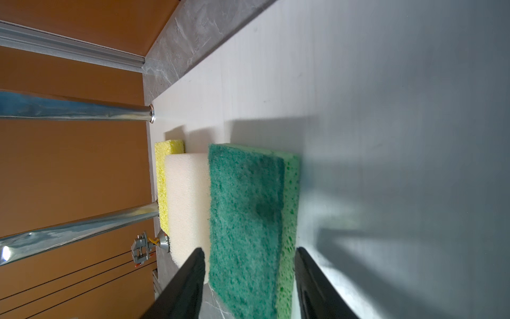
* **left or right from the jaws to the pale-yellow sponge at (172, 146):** left
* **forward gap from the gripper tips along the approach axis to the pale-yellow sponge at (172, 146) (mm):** 132
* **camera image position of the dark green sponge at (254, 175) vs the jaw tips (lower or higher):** higher
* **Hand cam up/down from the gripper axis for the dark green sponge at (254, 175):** up
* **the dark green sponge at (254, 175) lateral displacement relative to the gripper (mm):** right by 2
